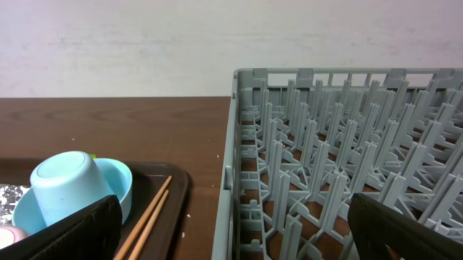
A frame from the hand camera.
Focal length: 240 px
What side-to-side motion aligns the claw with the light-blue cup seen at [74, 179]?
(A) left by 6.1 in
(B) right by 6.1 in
(A) left by 6.1 in
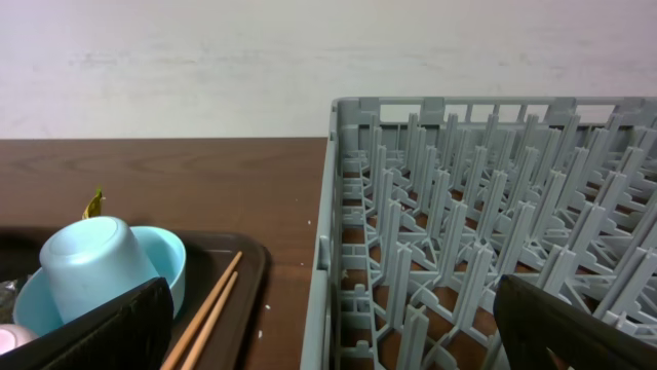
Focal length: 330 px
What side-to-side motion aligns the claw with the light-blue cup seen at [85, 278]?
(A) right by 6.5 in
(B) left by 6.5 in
(B) left by 6.5 in
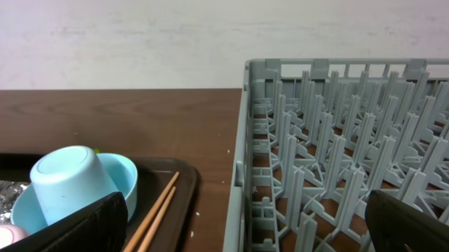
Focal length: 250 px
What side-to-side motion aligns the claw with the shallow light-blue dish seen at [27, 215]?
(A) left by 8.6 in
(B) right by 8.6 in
(A) left by 8.6 in
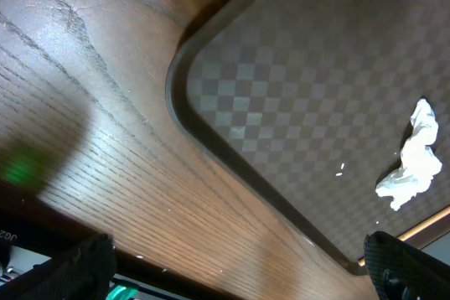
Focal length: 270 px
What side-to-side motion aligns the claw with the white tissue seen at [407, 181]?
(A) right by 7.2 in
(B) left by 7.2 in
(A) right by 7.2 in
